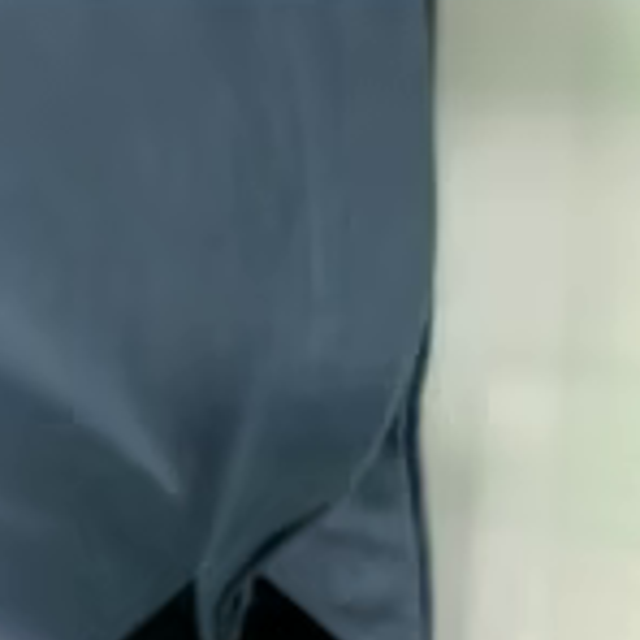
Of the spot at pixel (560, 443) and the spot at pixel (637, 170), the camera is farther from the spot at pixel (560, 443).
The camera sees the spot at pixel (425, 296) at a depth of 0.182 m.
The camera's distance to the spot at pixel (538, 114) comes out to 0.160 m.
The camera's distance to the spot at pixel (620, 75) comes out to 0.153 m.
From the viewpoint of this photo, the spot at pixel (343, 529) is 0.212 m away.
